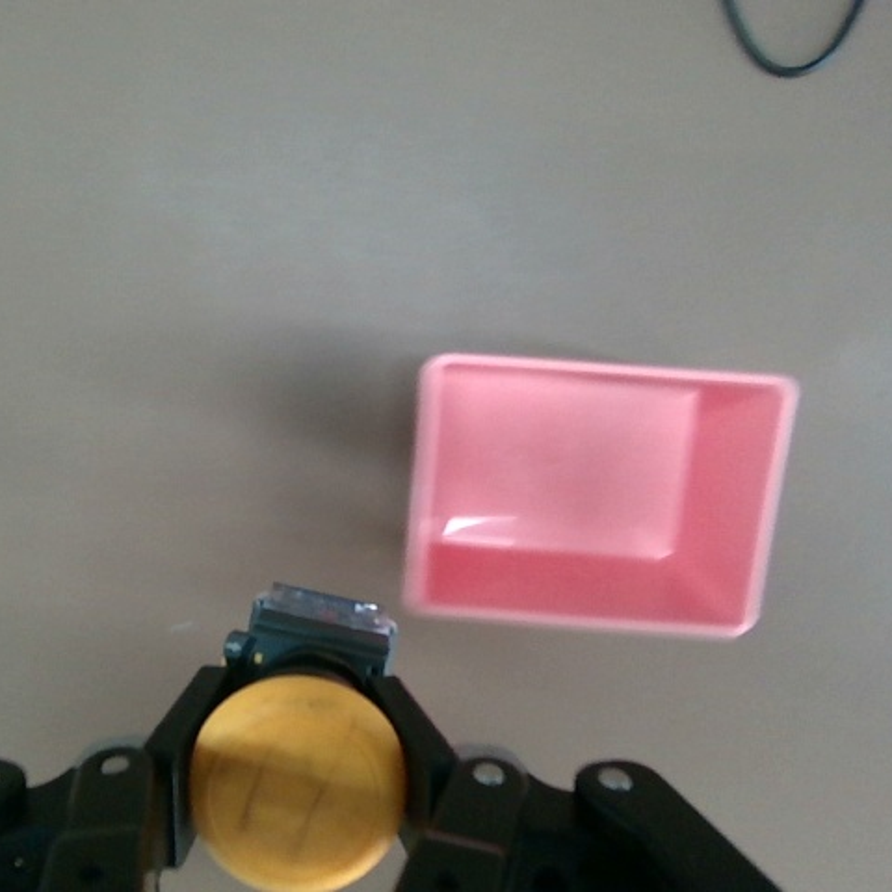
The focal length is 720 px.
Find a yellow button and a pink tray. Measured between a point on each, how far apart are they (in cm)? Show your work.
Yellow button: at (296, 783), depth: about 12.3 cm
Pink tray: at (593, 491), depth: about 35.7 cm
Gap in the image plane: about 13.4 cm
Depth gap = 35.7 - 12.3 = 23.4 cm
Straight-line distance = sqrt(gap in the image plane^2 + depth gap^2) = sqrt(13.4^2 + 23.4^2) = 27.0 cm
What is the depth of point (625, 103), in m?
0.324
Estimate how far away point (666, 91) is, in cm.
32.2
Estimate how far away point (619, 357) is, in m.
0.346
